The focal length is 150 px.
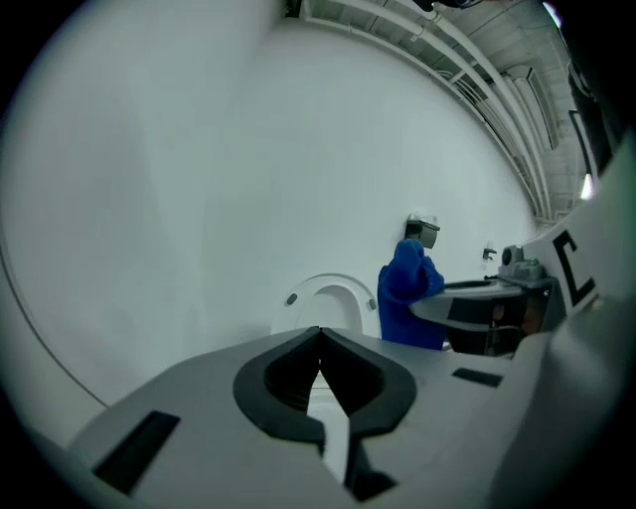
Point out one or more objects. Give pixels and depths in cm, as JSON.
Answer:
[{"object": "lid", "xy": [331, 302], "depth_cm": 46.6}, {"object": "cloth", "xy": [405, 293], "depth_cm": 11.5}]

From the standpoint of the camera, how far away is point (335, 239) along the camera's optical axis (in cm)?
71.8

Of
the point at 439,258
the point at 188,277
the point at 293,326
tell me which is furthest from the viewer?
the point at 439,258

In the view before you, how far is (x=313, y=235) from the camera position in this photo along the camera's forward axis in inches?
27.56

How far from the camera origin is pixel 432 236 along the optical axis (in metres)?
0.703

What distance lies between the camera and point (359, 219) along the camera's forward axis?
722 mm

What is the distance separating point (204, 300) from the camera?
65.2 cm

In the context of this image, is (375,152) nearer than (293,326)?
No

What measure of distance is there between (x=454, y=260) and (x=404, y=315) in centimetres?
115.1

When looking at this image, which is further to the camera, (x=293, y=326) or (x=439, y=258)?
(x=439, y=258)

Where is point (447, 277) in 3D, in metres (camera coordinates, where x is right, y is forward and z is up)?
(0.908, 0.847, -0.162)

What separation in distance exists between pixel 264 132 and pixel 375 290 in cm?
100.0

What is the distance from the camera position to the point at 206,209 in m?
0.600

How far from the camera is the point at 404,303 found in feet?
0.376

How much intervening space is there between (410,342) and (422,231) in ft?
2.479

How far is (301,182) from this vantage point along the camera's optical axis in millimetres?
656

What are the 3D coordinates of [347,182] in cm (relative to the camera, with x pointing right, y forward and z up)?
(14.7, 68.7, 35.5)

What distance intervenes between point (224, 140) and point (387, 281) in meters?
0.890
